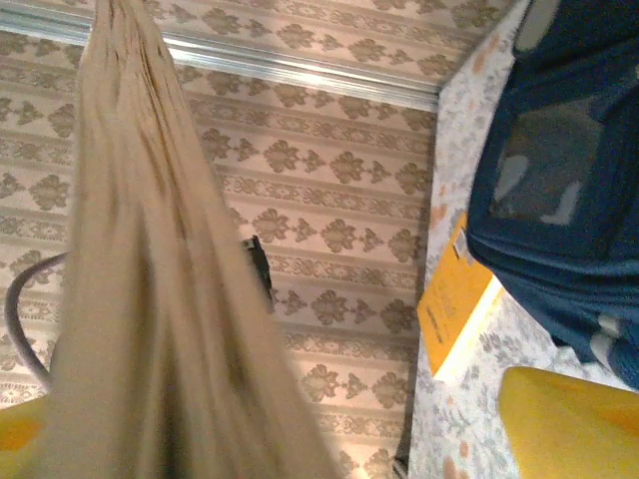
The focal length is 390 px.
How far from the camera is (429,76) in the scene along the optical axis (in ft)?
2.561

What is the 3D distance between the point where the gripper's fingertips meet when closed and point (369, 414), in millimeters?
709

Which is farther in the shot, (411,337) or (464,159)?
(411,337)

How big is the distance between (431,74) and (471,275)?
45.9cm

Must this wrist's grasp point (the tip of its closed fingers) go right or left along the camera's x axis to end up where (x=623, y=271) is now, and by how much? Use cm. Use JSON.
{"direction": "right", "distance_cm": 14.0}

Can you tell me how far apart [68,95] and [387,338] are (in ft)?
2.526

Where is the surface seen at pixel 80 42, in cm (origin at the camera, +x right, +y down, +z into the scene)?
(-46.9, -38.1, 74.6)

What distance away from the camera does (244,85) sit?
2.584 feet

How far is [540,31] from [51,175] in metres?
0.787

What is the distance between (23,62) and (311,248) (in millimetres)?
649

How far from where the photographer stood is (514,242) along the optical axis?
25.2 cm

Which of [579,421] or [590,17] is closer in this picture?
[579,421]

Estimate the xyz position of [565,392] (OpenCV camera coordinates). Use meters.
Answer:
(0.047, 0.030, 0.075)

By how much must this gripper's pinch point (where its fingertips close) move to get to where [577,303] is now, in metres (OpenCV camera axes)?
(0.136, -0.001, 0.114)

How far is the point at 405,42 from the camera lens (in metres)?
0.692

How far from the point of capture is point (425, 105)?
82.4cm

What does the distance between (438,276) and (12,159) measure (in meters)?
0.784

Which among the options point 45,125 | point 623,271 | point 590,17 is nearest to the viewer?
point 623,271

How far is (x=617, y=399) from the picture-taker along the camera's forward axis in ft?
0.236

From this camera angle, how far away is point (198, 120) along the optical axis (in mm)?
764

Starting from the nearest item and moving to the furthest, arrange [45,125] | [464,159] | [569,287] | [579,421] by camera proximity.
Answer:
[579,421]
[569,287]
[464,159]
[45,125]

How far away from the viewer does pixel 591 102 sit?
21.5cm

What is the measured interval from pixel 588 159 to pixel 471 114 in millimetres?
441

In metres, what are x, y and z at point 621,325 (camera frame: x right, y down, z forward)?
(0.153, 0.044, 0.197)

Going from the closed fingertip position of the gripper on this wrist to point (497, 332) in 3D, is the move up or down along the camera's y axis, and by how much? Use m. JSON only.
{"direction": "down", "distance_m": 0.076}

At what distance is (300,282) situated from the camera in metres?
0.749

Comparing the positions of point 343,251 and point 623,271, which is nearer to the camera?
point 623,271
